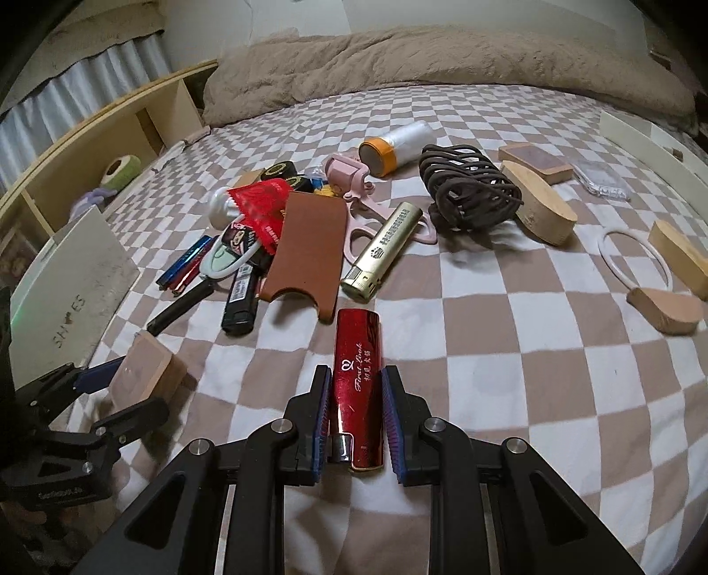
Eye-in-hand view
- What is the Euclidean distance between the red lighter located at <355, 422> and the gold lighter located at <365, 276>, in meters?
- Just about 0.088 meters.
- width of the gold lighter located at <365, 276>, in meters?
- Best guess: 0.019 meters.
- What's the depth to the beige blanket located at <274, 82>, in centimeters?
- Around 62.4 centimeters.
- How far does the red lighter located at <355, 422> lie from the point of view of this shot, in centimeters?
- The red lighter located at <355, 422> sits about 10.3 centimeters away.
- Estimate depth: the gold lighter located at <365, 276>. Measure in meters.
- Roughly 0.163 meters from the viewpoint.
